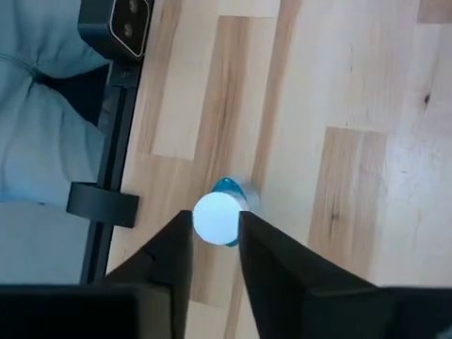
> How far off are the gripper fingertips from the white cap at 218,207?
1.9 cm
